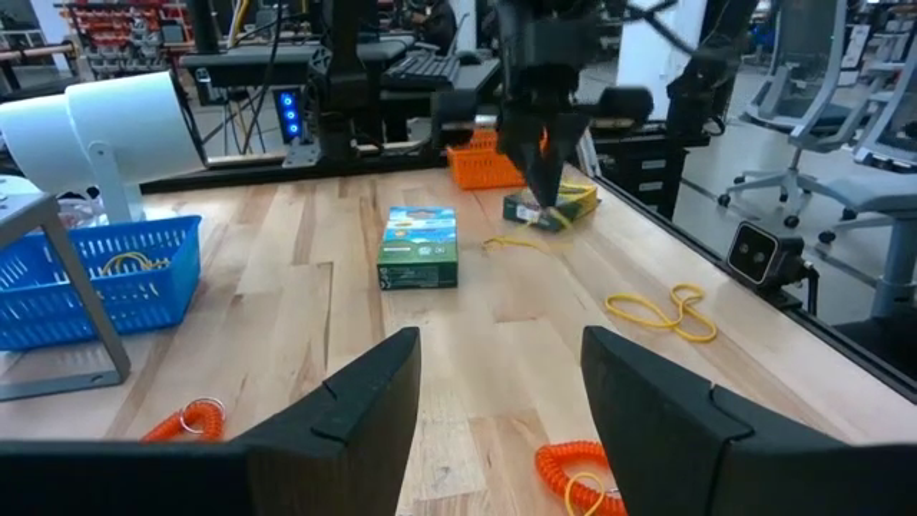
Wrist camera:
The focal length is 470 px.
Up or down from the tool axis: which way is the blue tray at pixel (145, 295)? To aim directly at the blue tray at pixel (145, 295), the end effector must shift, in its own frame, down.
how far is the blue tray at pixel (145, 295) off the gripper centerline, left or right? 25.7 centimeters left to line up with the blue tray at pixel (145, 295).
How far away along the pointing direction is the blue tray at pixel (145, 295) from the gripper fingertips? Still 22.9 centimeters.
